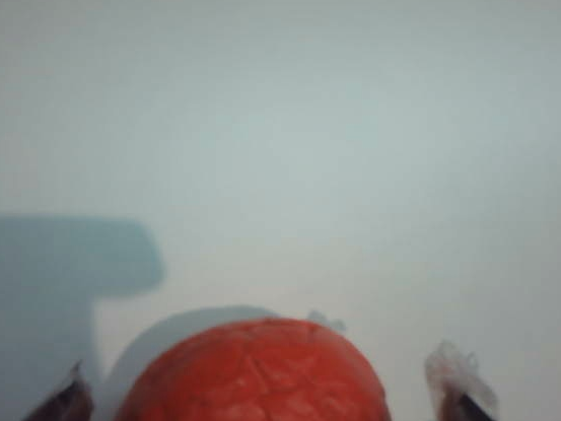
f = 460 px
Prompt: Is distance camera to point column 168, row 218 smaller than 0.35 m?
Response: Yes.

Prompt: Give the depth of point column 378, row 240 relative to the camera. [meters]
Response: Roughly 0.186 m.

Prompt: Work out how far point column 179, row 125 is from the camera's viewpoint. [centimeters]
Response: Roughly 18.2 cm.

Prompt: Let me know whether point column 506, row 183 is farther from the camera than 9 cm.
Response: Yes.

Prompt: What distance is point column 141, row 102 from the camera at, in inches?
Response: Roughly 7.1 in.

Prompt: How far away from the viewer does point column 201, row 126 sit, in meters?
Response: Roughly 0.184 m.

